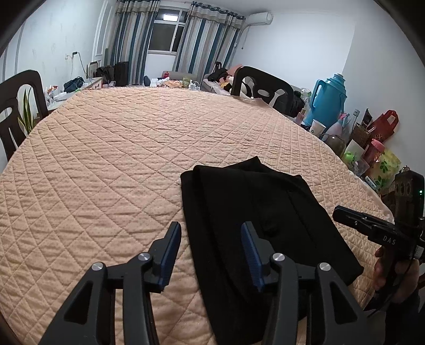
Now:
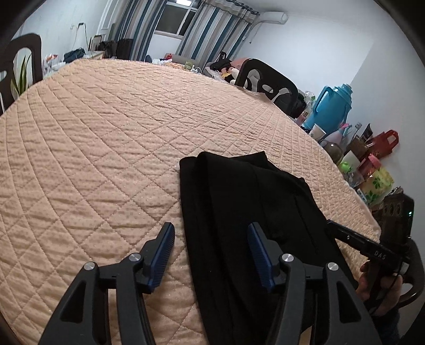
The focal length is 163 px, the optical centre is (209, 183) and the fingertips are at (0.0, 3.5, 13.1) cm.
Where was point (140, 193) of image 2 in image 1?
[149, 205]
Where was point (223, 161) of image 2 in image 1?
[217, 172]
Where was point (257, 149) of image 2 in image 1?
[253, 154]
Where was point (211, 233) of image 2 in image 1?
[208, 231]
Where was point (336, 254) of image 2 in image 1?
[338, 245]
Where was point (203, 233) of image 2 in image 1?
[201, 232]
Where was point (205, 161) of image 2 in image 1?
[198, 174]
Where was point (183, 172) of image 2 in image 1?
[184, 185]
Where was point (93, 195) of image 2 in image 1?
[111, 210]
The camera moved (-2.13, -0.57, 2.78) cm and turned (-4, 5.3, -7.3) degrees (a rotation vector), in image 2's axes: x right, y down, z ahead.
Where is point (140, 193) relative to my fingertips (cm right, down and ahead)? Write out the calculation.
Same point in image 1: (149, 205)
Lens distortion: small
Without the rotation = (149, 205) rotated by (4, -5.3, 7.3) degrees = (130, 185)
Shift in x = 130 - 140 = -10 px
Pixels from centre = 130 - 209 = -79 px
Depth = (focal length * move right - pixels from centre * move ahead) / shift = (163 * (-2.13) - (-79) * 2.78) / (-10) = (-347.19 - (-219.62)) / (-10) = -127.57 / (-10) = 12.8 cm
Right of the camera ≈ -5.8 cm
Down from the camera ≈ 0.9 cm
From the fingertips = (right, down, depth) - fingertips = (-5.8, 0.9, 12.8) - (0.0, 3.5, 13.1) = (-5.8, -2.6, -0.3) cm
Between the fingers? no
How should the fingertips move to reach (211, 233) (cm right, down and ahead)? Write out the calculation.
Same point in image 1: (208, 231)
Lens distortion: small
Without the rotation = (208, 231) rotated by (4, -5.3, 7.3) degrees = (188, 218)
Shift in x = 188 - 211 = -23 px
Pixels from centre = 188 - 209 = -21 px
Depth = (focal length * move right - pixels from centre * move ahead) / shift = (163 * (-2.13) - (-21) * 2.78) / (-23) = (-347.19 - (-58.38)) / (-23) = -288.81 / (-23) = 12.6 cm
Right of the camera = (x - centre x) * depth / focal length = (211 - 209) * 12.6 / 163 = 0.2 cm
Down from the camera = (y - centre y) * depth / focal length = (233 - 183) * 12.6 / 163 = 3.9 cm
From the fingertips = (right, down, depth) - fingertips = (0.2, 3.9, 12.6) - (0.0, 3.5, 13.1) = (0.2, 0.4, -0.5) cm
Between the fingers? yes
